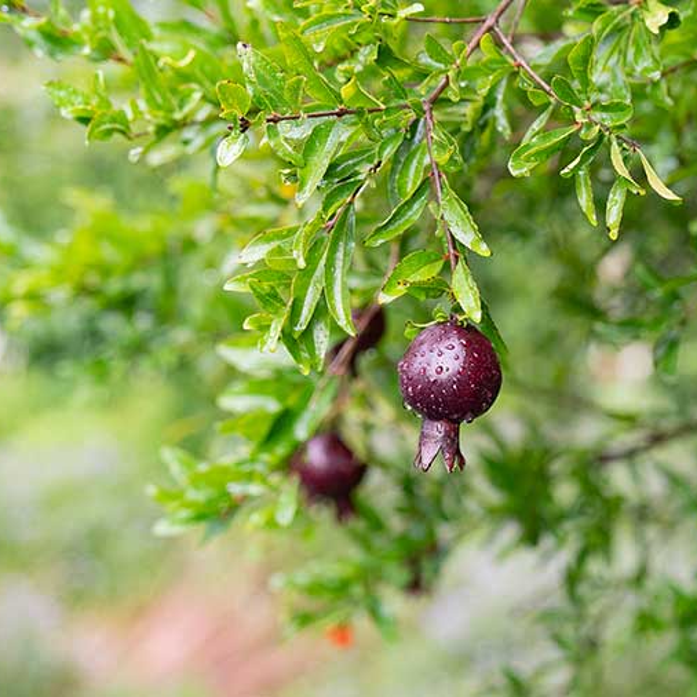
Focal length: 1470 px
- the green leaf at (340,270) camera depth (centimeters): 57.6
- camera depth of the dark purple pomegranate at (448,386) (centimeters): 56.0
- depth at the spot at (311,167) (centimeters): 55.3
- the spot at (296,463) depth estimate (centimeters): 76.7
